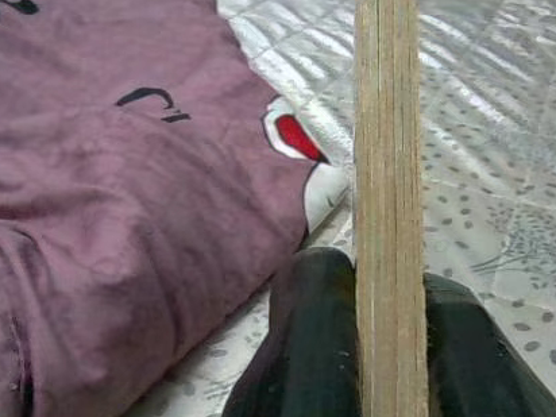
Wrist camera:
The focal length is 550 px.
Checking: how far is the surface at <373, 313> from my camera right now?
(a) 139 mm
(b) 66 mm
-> (b) 66 mm
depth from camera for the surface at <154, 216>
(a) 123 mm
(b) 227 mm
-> (b) 227 mm
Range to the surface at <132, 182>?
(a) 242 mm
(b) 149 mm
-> (a) 242 mm
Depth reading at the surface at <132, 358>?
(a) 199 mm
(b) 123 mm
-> (a) 199 mm
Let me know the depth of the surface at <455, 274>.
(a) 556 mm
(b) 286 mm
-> (b) 286 mm
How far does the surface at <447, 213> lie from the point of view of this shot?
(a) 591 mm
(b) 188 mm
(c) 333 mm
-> (c) 333 mm
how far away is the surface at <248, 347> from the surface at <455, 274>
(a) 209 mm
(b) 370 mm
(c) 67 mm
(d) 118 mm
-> (d) 118 mm
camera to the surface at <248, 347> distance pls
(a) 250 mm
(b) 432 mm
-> (a) 250 mm
